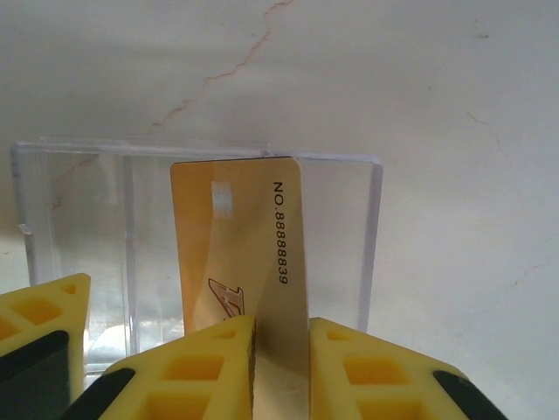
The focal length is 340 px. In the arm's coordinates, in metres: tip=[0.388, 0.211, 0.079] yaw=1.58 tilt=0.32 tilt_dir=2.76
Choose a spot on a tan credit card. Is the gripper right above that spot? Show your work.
Tan credit card: pixel (236, 236)
Spot straight below the gripper: (282, 332)
Gap right in the picture ≈ -0.013 m
Gap up in the picture ≈ 0.026 m
Picture right, in the arm's axes = (cos(yaw), sin(yaw)) = (cos(1.58), sin(1.58)) = (-0.009, 1.000)
Picture up, in the arm's axes = (-sin(yaw), cos(yaw)) = (-1.000, -0.009)
Move = gap right × picture right + gap up × picture up = -0.013 × (-0.009, 1.000) + 0.026 × (-1.000, -0.009) = (-0.026, -0.013) m
Target = tip + move = (0.388, 0.211) + (-0.026, -0.013) = (0.362, 0.198) m
Length of the move = √((-0.026)² + (-0.013)²) = 0.029 m
Lined up (within 0.02 m)? 0.029 ≥ 0.02, so no
